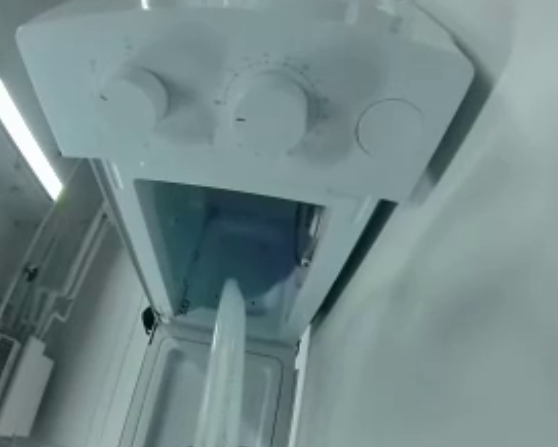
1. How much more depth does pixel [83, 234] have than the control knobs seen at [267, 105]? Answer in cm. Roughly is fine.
Around 292 cm
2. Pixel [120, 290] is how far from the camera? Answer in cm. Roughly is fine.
Around 311 cm
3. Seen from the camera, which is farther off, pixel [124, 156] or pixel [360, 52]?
Pixel [124, 156]
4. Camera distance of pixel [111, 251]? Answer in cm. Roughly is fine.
Around 331 cm
